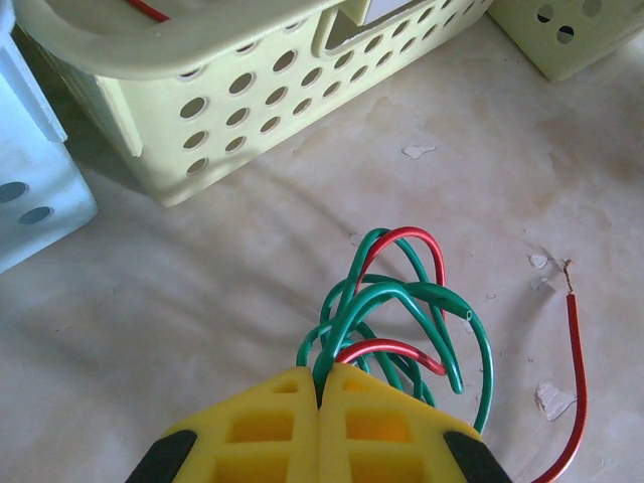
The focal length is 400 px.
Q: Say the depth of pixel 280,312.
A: 14.0 centimeters
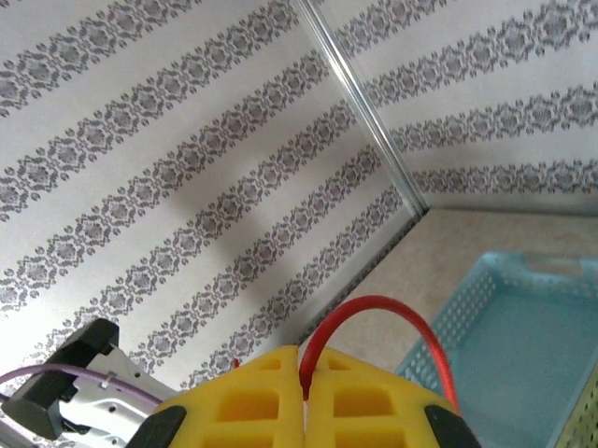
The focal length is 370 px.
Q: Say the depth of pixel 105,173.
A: 69.8 centimeters
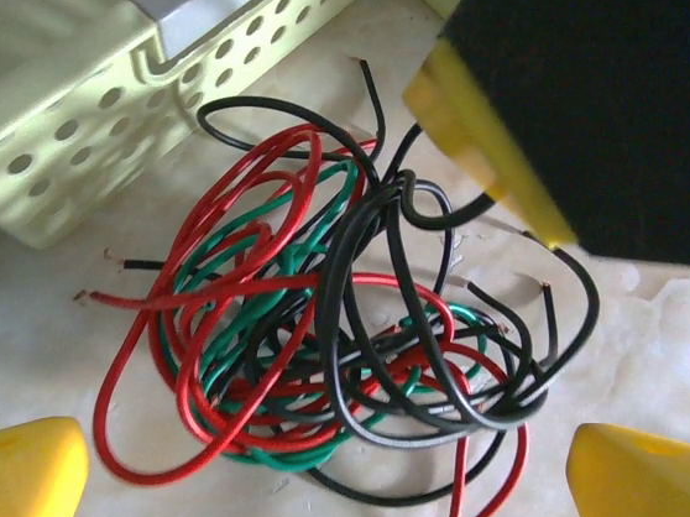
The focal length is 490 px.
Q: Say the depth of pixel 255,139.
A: 19.9 centimeters
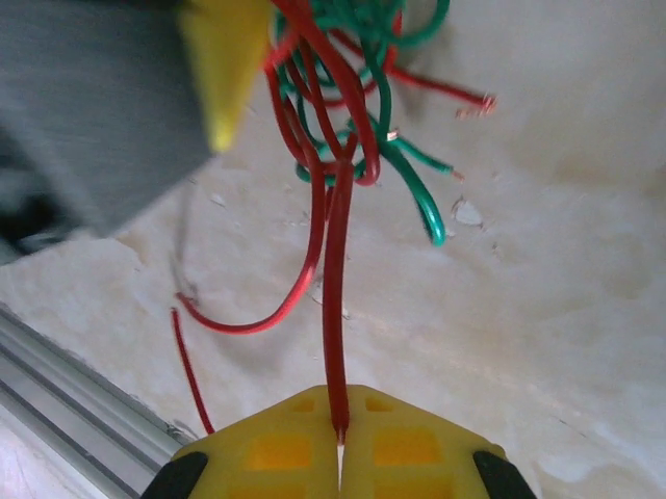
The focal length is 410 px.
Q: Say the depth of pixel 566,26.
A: 10.8 centimeters
